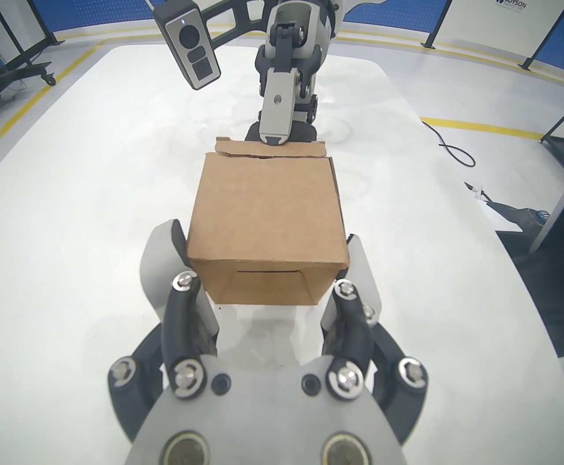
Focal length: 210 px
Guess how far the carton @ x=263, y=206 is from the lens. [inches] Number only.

4.6

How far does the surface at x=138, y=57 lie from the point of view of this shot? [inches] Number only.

15.7

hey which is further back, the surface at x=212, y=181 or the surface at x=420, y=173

surface at x=420, y=173

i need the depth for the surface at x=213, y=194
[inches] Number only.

4.7

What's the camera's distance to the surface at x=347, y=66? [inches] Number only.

16.9

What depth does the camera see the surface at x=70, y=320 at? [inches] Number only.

5.8

